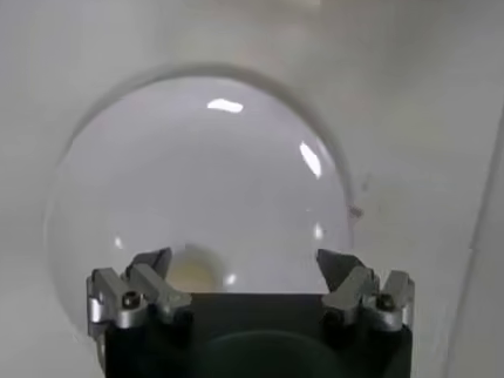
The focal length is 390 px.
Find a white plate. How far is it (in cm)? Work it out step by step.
Position in the image: (197, 173)
Endpoints: (46, 218), (337, 170)
Apparent size = sqrt((337 - 46)**2 + (218 - 170)**2) = 295 px
True size ~ 31.3 cm
Distance from the camera = focal length * true size / apparent size = 390 * 31.3 / 295 = 41.4 cm
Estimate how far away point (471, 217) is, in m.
0.454
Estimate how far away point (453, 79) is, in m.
0.454
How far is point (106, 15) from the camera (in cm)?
41.3
